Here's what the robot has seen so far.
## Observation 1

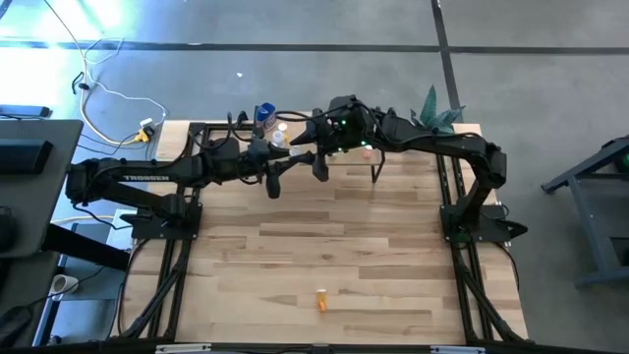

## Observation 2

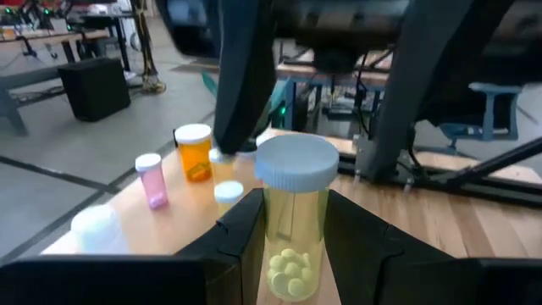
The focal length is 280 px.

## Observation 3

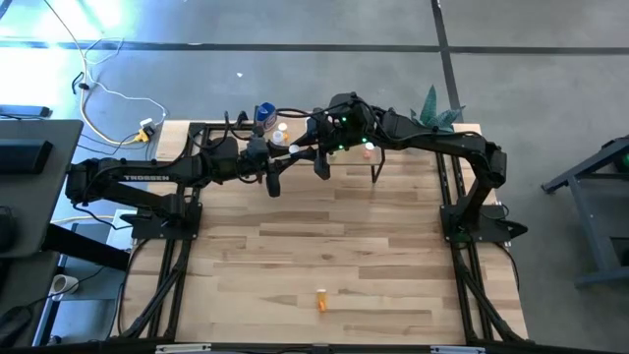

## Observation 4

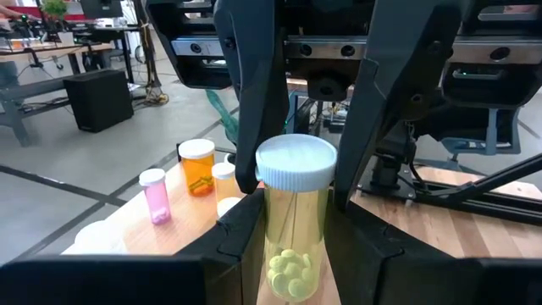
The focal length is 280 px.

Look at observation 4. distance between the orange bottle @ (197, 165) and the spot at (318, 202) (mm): 286
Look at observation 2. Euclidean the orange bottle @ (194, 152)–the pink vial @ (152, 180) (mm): 67
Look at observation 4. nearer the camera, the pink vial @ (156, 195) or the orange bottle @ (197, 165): pink vial
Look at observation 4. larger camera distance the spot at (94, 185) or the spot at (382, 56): spot at (94, 185)
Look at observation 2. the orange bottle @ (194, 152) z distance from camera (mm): 354
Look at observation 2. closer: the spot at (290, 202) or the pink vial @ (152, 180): spot at (290, 202)
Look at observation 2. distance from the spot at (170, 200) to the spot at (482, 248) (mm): 513
